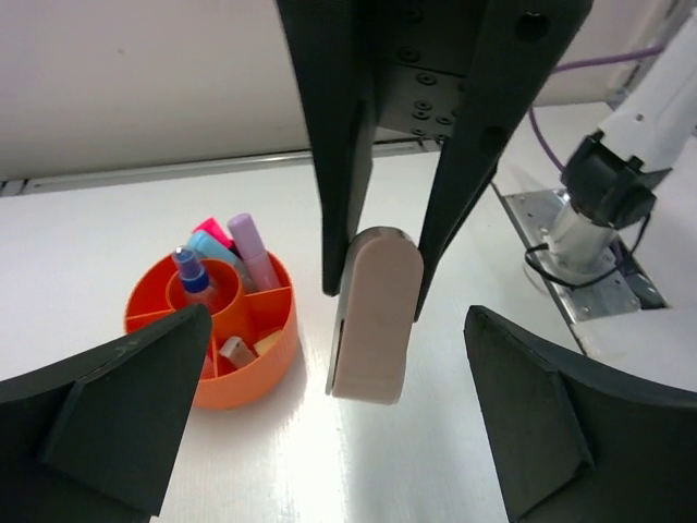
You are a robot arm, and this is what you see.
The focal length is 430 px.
1. If you measured straight from pixel 529,84 to pixel 8,157 with a ruler, what would you get?
79.0 cm
2. Now find how far pixel 13,298 is from pixel 586,85.
90.2 cm
3. Which of pixel 155,387 or pixel 388,296 is the shorter distance from the camera?
pixel 155,387
4. What's the z-distance of pixel 13,298 from the camera?
48.3 cm
5. how far away is pixel 586,85 from the camera in this shot
72.8 cm
6. Please identify which of pixel 8,157 and pixel 41,43 is nearest the camera.
pixel 41,43
7. Pixel 41,43 and pixel 155,387: distance?
62.2 cm
